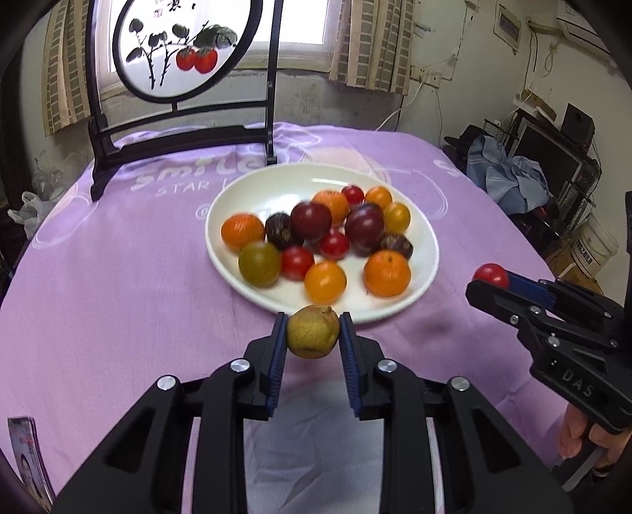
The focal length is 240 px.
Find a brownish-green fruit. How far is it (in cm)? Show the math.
Pixel: (315, 327)
Edge pixels: (286, 332), (339, 332)
Size in pixels = 339 − 286 = 53 px
True size ≈ 2.4 cm
Distance = focal length × true size ÷ size in pixels = 240 × 2.4 ÷ 53 = 10.9 cm
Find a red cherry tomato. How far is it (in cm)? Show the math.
Pixel: (297, 259)
Edge pixels: (285, 276), (304, 248)
Size in pixels = √((304 − 285)² + (276 − 248)²) = 34 px
True size ≈ 2.9 cm
Distance = focal length × true size ÷ size in pixels = 240 × 2.9 ÷ 34 = 20.5 cm
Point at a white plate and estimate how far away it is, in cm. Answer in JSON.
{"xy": [271, 189], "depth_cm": 31.3}
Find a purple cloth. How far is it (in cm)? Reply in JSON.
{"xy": [117, 299], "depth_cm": 18.9}
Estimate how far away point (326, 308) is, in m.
0.115
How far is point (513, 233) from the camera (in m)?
0.345
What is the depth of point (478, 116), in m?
0.977
